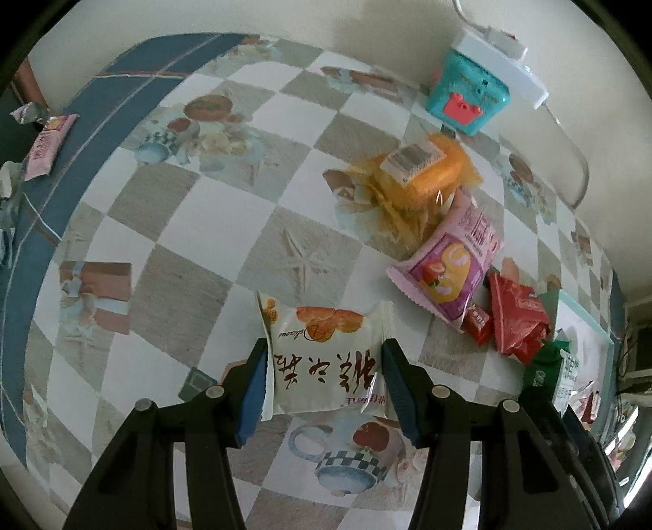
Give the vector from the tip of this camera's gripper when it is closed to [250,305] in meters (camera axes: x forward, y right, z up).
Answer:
(0.018, -0.045, 0.020)

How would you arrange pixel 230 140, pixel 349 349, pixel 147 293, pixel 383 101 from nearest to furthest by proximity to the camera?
pixel 349 349, pixel 147 293, pixel 230 140, pixel 383 101

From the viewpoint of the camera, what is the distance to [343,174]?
182 mm

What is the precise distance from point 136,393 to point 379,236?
0.671 feet

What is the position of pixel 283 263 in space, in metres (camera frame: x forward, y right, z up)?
(0.158, -0.026, 0.010)

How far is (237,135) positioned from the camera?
0.175 m

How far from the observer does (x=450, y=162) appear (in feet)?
0.515

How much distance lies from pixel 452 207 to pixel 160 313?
216mm

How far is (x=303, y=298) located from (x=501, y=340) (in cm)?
14.3

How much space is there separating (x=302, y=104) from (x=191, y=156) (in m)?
0.114

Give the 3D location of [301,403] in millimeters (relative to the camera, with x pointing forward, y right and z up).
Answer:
(113, -12, -61)

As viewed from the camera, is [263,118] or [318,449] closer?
[318,449]

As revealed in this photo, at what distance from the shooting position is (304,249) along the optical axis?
16.2 cm

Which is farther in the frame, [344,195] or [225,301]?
[344,195]

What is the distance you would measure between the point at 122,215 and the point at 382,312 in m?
0.201

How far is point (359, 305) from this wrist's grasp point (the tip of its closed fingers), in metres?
0.042

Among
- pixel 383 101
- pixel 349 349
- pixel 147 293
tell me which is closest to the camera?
pixel 349 349

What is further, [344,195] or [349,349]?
[344,195]

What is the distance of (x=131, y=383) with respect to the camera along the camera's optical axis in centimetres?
12.0

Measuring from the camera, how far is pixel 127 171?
0.150 m

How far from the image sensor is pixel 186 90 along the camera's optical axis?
0.180 m

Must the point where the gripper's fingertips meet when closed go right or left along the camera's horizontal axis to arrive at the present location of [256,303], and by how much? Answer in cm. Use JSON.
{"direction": "left", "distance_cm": 4.2}

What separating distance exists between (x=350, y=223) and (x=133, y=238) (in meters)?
0.161

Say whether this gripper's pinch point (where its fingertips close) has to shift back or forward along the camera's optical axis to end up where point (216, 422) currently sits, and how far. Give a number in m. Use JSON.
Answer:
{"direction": "back", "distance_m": 0.067}

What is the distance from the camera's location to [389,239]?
0.176 metres

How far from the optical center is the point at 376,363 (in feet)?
0.380

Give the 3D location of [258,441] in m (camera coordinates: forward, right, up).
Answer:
(0.129, -0.041, -0.100)
